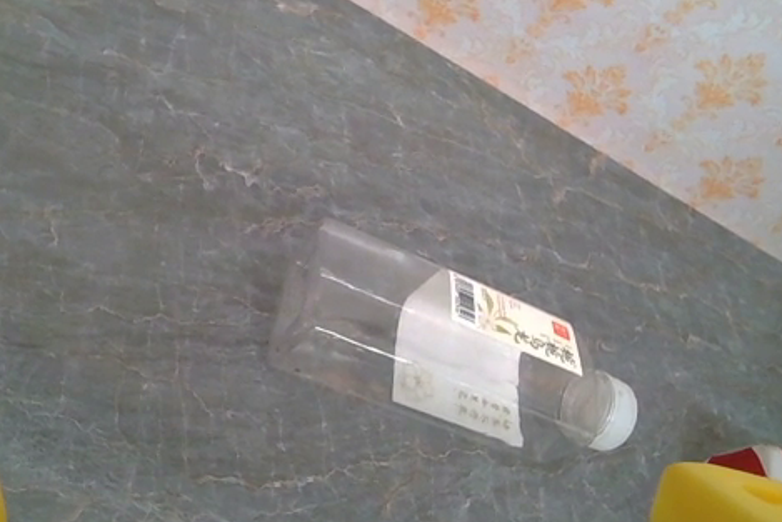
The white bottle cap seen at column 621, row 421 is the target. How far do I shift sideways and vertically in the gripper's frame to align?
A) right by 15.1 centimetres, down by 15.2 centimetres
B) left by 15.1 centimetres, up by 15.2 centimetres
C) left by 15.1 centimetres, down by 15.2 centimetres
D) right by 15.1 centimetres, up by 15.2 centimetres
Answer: A
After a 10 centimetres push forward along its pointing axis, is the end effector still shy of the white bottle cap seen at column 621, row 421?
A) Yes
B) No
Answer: A
